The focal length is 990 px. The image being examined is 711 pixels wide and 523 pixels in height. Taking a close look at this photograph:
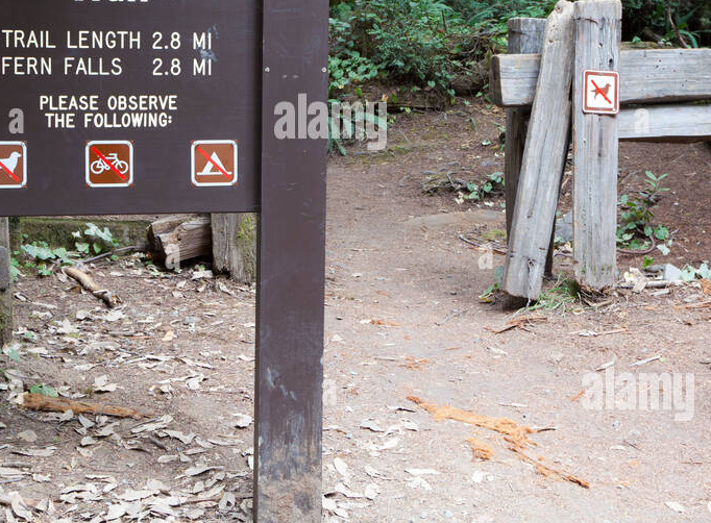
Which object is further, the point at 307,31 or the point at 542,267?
the point at 542,267

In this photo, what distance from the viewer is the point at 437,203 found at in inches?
390

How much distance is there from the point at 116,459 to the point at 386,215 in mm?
5595

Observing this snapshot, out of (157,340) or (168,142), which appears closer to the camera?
(168,142)

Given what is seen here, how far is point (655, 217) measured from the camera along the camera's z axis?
969 cm

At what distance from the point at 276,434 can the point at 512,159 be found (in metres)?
3.70

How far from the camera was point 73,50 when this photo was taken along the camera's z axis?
3403 mm

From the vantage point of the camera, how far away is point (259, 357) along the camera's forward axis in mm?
3617

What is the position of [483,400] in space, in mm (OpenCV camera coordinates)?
(638, 691, 5071)

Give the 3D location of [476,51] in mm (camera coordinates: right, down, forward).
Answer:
(1605, -2775, 12954)

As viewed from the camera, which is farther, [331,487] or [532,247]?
[532,247]

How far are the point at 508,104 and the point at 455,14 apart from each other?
25.1 feet

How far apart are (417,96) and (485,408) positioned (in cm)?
800

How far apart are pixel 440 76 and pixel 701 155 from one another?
3.30 m

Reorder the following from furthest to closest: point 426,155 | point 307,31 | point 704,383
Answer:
1. point 426,155
2. point 704,383
3. point 307,31

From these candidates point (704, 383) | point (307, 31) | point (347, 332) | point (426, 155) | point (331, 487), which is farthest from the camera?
point (426, 155)

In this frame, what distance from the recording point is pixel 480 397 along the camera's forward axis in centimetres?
511

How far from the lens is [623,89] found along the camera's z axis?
6280 mm

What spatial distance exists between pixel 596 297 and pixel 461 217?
126 inches

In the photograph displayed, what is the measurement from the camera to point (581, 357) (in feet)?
18.4

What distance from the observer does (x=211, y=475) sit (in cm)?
413

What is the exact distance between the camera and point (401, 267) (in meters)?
7.78

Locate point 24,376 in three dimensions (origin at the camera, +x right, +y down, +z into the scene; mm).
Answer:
(-1652, 571, 4978)
